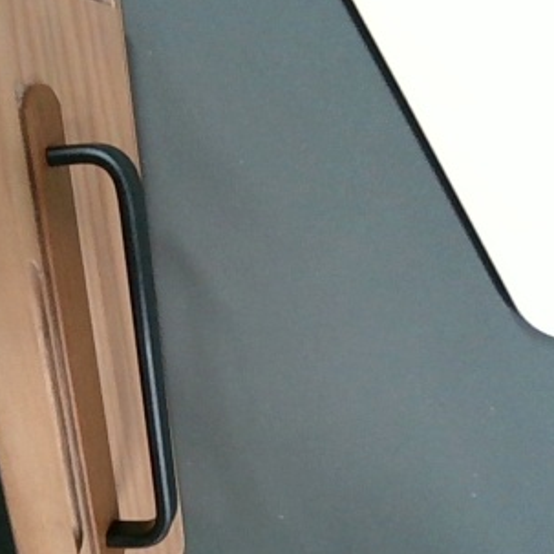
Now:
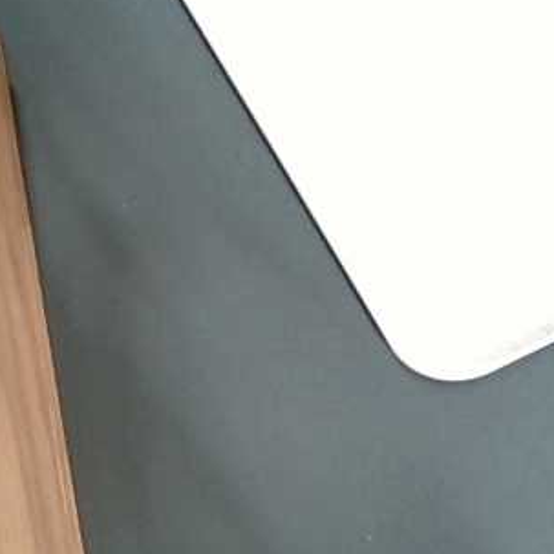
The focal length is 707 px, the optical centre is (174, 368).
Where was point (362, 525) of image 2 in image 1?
[468, 483]
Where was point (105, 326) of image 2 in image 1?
[215, 283]
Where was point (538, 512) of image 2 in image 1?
out of view
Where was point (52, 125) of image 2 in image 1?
[171, 76]
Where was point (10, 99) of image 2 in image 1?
[128, 49]
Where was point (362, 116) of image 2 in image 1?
[502, 69]
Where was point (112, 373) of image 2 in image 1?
[220, 331]
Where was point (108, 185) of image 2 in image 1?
[227, 139]
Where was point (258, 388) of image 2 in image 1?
[371, 347]
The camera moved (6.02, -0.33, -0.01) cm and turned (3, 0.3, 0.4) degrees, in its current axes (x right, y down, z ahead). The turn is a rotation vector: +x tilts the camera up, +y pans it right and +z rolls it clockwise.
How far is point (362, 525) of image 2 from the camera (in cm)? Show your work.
In image 1: (468, 483)
Lens distortion: small
Corrected for the turn = (468, 483) rotated by (-3, -0.3, -0.4) degrees = (467, 519)
Disparity in x = 467 - 362 = 105 px
Pixels from centre = 467 - 174 = 293 px
Depth = (focal length × move right - pixels from centre × move ahead) / disparity = (707 × 6.02 - 293 × (-0.01)) / 105 = (4256.14 - (-2.93)) / 105 = 4259.07 / 105 = 40.6 cm
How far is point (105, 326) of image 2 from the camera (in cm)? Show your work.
In image 1: (215, 283)
Lens distortion: small
Corrected for the turn = (215, 283) rotated by (-3, -0.3, -0.4) degrees = (211, 320)
Disparity in x = 211 - 105 = 106 px
Pixels from centre = 211 - 174 = 37 px
Depth = (focal length × move right - pixels from centre × move ahead) / disparity = (707 × 6.02 - 37 × (-0.01)) / 106 = (4256.14 - (-0.37)) / 106 = 4256.51 / 106 = 40.2 cm
